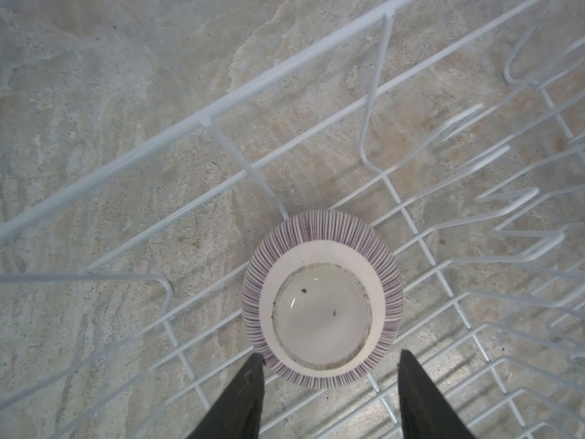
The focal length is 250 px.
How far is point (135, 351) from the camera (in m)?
0.20
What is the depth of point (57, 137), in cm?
20.8
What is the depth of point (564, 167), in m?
0.21
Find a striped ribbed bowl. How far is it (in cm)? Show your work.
Position in the image: (324, 266)
Edges: (322, 209), (322, 388)
Span in the image = 388 - 209 = 179 px
Actual span ≈ 8.6 cm
Distance = focal length * actual span / span in the image = 250 * 8.6 / 179 = 12.0 cm
